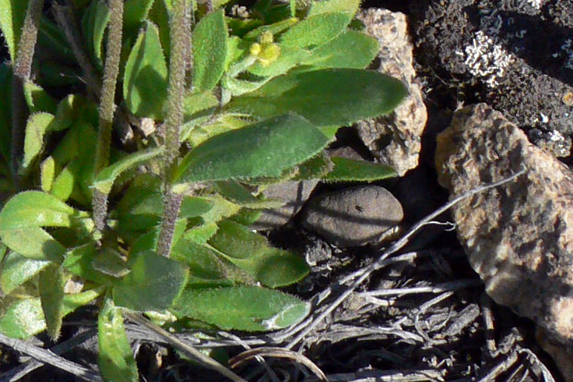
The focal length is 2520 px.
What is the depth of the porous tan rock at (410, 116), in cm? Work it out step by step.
Edge pixels: (402, 13), (398, 175)
Physical size: about 2.6 cm
Size in the image = sqrt((402 - 398)^2 + (175 - 13)^2) = 162 px
Distance from the camera = focal length * physical size / size in the image = 2520 * 2.6 / 162 = 40.4 cm
